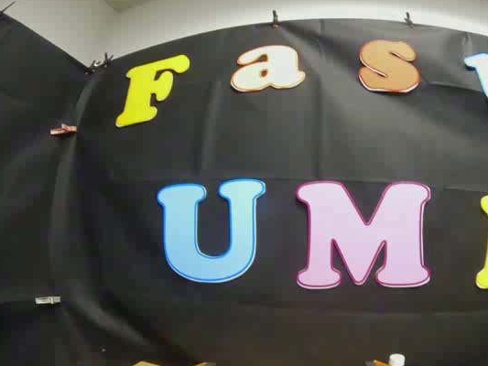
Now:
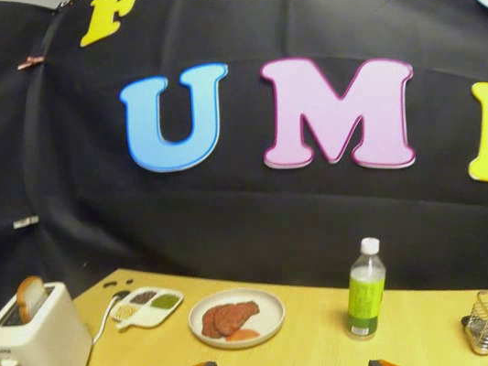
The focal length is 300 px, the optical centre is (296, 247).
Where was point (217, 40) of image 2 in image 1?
[254, 148]
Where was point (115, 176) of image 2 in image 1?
[146, 274]
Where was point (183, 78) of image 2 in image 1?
[222, 190]
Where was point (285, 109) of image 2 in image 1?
[317, 233]
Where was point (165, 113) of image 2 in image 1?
[203, 223]
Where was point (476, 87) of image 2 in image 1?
[484, 200]
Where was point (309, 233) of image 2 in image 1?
[334, 343]
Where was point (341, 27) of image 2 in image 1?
[368, 141]
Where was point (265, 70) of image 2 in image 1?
[301, 193]
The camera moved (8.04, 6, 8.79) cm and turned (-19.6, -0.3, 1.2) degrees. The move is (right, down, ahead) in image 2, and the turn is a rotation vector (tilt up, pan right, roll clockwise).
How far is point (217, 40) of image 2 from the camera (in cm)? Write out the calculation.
Match in image 1: (254, 148)
Lens distortion: too large to triangulate
Depth ~ 57.9 cm
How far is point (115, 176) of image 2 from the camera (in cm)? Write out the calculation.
Match in image 1: (146, 274)
Lens distortion: too large to triangulate
Depth ~ 77.5 cm
